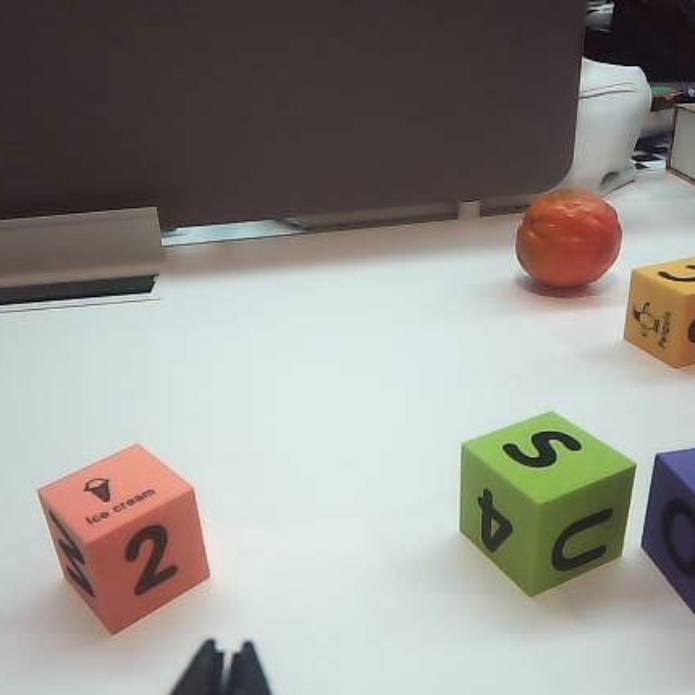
Q1. What distance separates the green block seen at (543, 501) from the orange-red block seen at (125, 539)? A rough figure will do.
A1. 7 inches.

Q2. Give your best guess for how wide the green block seen at (543, 501) is. A rough figure will do.
A2. 3 inches.

Q3. camera to the orange-red block seen at (125, 539) distance pls
A rough figure will do.
A3. 12 inches.

